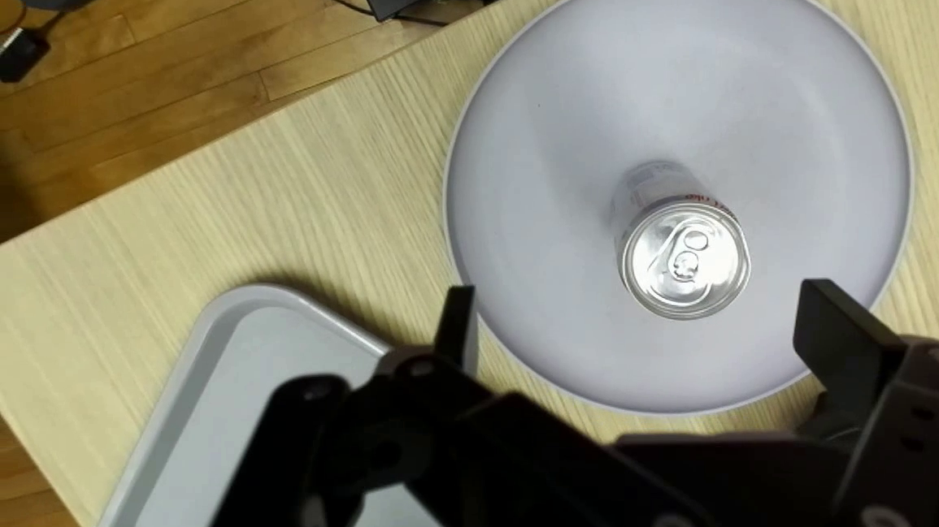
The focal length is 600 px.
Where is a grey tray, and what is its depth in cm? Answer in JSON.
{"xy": [265, 340], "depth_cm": 40.1}
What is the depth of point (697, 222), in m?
0.24
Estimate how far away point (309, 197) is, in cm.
37.6
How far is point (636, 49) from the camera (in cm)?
33.5
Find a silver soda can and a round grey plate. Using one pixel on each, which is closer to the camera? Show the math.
Silver soda can: at (684, 265), depth ≈ 24.8 cm
Round grey plate: at (688, 66), depth ≈ 33.4 cm
Compare the depths: 24.8 < 33.4
Closer: silver soda can
